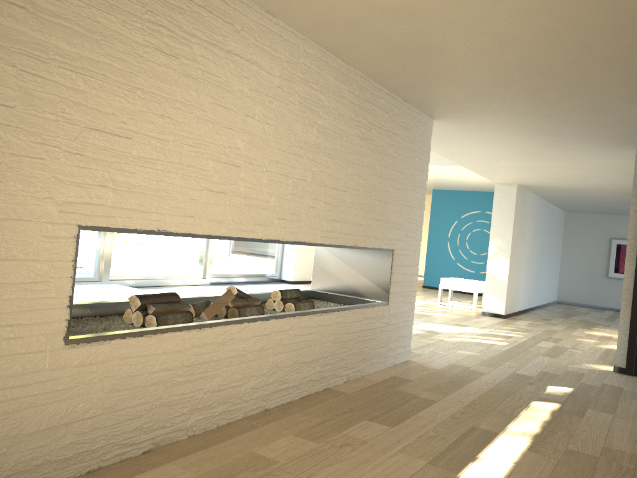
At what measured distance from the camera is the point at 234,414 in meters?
2.65

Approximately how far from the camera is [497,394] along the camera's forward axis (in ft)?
12.0

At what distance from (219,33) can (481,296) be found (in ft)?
33.2

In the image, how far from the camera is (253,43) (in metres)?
2.55

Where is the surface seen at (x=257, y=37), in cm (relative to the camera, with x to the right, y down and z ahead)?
(-28, -90, 255)

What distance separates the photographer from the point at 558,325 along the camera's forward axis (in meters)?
7.84

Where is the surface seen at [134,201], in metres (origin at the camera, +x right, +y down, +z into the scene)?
(-0.68, -0.11, 2.04)

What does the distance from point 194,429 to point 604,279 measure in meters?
11.0

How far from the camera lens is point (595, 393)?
395 cm

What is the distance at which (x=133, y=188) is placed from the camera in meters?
2.04

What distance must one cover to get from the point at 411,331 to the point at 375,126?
174 centimetres

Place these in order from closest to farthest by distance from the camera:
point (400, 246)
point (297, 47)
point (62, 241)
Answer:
point (62, 241), point (297, 47), point (400, 246)

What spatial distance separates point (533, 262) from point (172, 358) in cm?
827

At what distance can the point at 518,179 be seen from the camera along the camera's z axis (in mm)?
7484

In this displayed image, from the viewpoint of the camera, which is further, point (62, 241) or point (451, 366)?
point (451, 366)

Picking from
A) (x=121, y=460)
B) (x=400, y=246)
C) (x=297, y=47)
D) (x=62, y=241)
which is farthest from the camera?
(x=400, y=246)

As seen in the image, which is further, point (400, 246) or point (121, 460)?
point (400, 246)

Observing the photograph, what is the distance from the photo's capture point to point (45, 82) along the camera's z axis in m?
1.73

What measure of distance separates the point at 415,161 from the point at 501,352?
2181 mm

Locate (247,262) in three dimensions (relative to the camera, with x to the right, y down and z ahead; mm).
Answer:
(-1203, 524, 9314)

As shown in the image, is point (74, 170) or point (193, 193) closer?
point (74, 170)

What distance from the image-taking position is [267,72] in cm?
266

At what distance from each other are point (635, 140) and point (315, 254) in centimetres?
276
